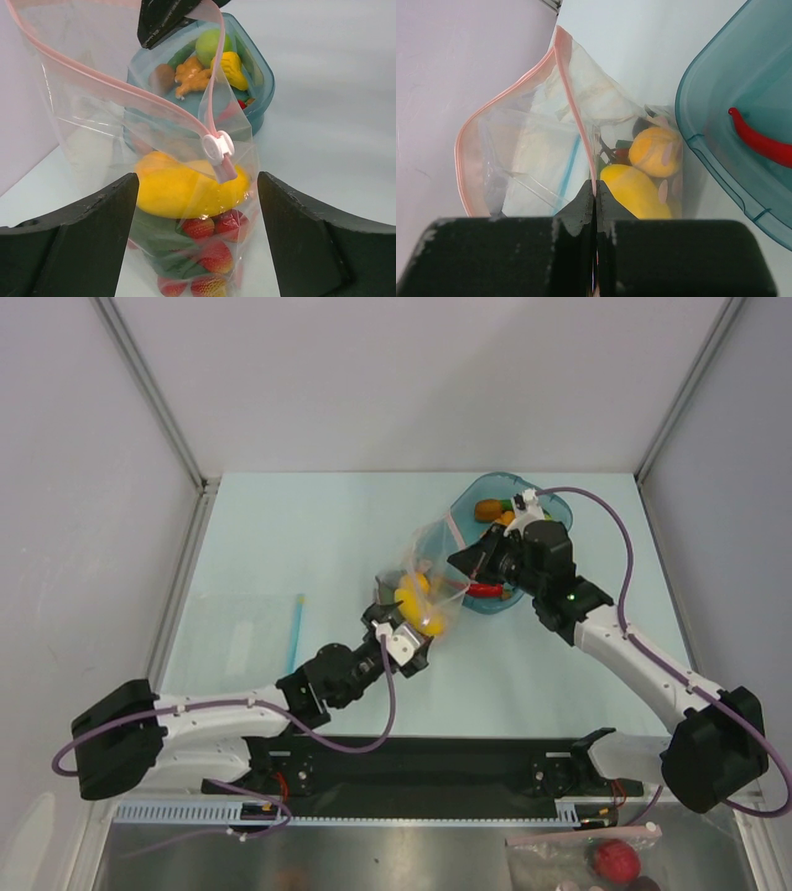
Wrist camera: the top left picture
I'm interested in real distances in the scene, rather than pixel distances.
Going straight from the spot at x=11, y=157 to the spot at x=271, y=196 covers 61.4 cm.
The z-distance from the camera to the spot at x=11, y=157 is 54.1 cm.
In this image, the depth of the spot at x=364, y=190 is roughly 28.6 cm.
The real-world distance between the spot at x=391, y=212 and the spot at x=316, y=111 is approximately 17.8 cm.
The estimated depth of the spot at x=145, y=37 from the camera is 19.5 cm.
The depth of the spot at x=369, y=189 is 28.5 cm.
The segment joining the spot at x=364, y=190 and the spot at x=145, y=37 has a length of 29.2 cm.
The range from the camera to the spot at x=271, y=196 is 12.5 cm.
